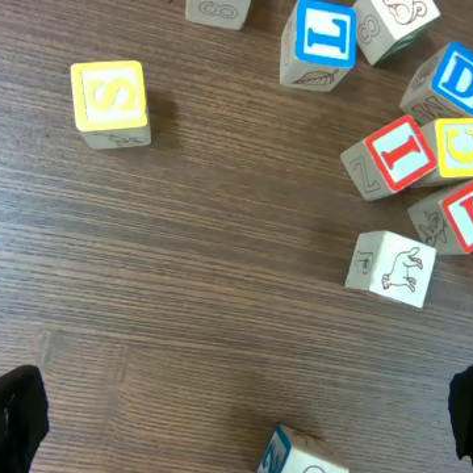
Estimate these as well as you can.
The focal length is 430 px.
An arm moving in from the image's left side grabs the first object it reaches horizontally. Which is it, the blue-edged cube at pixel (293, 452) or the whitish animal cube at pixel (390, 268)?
the blue-edged cube
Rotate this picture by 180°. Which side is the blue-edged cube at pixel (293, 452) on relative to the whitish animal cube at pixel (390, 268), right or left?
right
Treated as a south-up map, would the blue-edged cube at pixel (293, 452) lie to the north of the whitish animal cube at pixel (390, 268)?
yes
